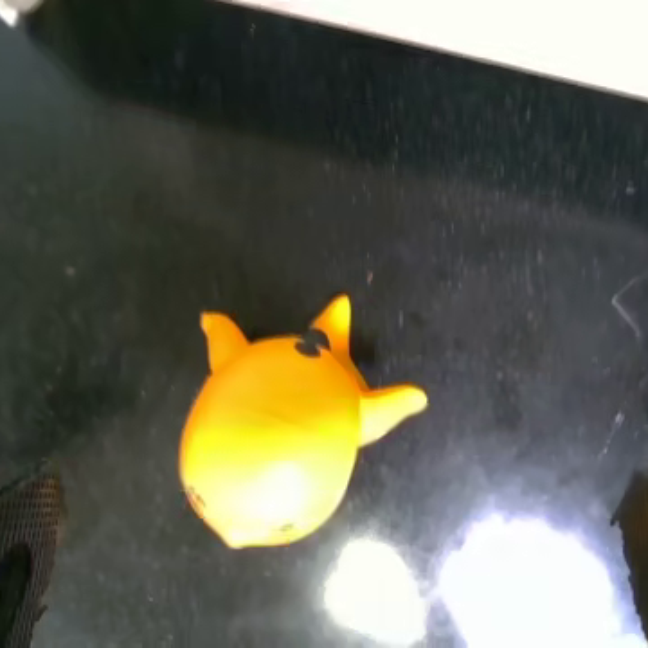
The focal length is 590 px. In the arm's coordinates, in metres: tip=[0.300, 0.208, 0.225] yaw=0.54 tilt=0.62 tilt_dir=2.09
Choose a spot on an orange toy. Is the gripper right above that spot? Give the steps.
Orange toy: pixel (279, 441)
Where the gripper would land: (321, 483)
Error right in the picture ~ -0.012 m
Error up in the picture ~ 0.013 m
Picture right, in the arm's axes = (cos(yaw), sin(yaw)) = (cos(0.54), sin(0.54)) = (0.858, 0.514)
Picture up, in the arm's axes = (-sin(yaw), cos(yaw)) = (-0.514, 0.858)
Move = error right * picture right + error up * picture up = -0.012 * (0.858, 0.514) + 0.013 * (-0.514, 0.858) = (-0.017, 0.005) m
Goal = tip + move = (0.300, 0.208) + (-0.017, 0.005) = (0.283, 0.213) m
Length of the move = sqrt((-0.017)**2 + 0.005**2) = 0.018 m
Lined up (within 0.02 m)? 0.018 < 0.02, so yes
